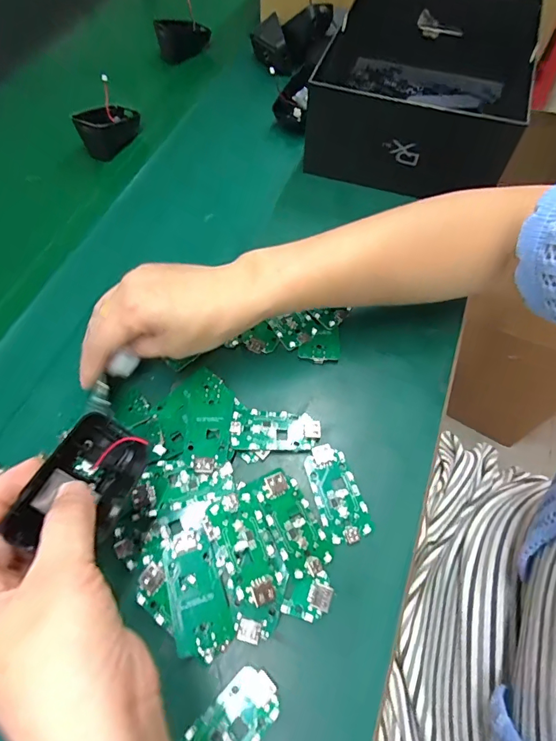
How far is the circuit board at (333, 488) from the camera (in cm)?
28.7
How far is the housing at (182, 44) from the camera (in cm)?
55.9
